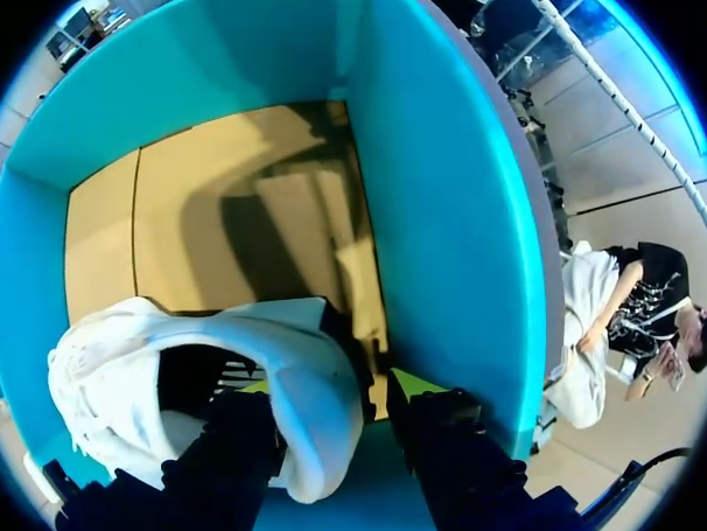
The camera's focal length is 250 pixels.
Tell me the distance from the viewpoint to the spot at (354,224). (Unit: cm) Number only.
18
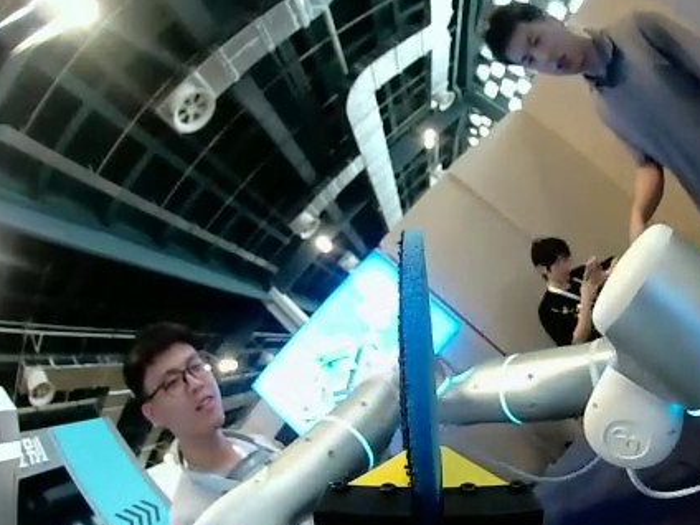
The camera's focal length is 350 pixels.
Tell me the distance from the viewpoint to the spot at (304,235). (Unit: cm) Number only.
751
